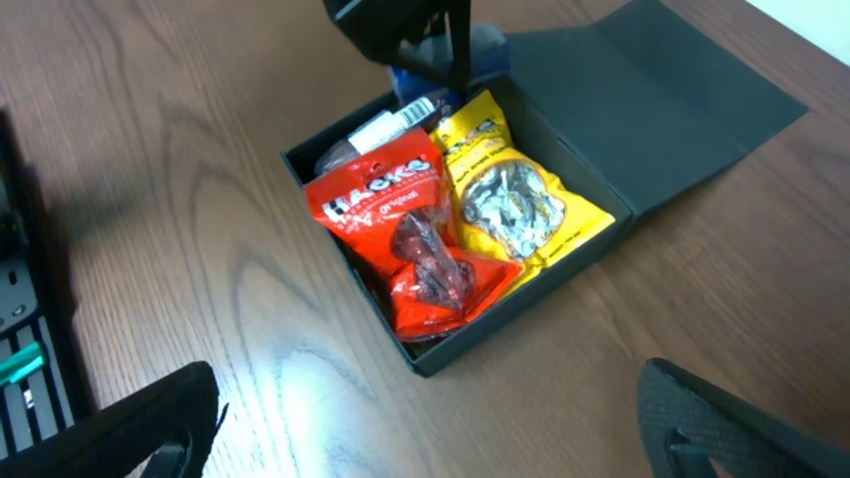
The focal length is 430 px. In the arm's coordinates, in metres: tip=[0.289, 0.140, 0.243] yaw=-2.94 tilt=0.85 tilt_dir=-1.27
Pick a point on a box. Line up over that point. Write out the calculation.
Box: at (639, 110)
Spot straight below the gripper: (456, 417)
Gap right in the image ≈ 0.165 m
Gap up in the image ≈ 0.246 m
Image right, in the arm's axes = (cos(yaw), sin(yaw)) = (cos(-2.94), sin(-2.94)) = (-0.980, -0.200)
Image up, in the arm's axes = (-sin(yaw), cos(yaw)) = (0.200, -0.980)
Move = gap right × image right + gap up × image up = 0.165 × (-0.980, -0.200) + 0.246 × (0.200, -0.980) = (-0.113, -0.274) m
New position = tip + move = (0.289, 0.140) + (-0.113, -0.274) = (0.176, -0.134) m
Length of the move = √((-0.113)² + (-0.274)²) = 0.296 m
Lined up before moving (within 0.02 m)? 0.296 ≥ 0.02, so no
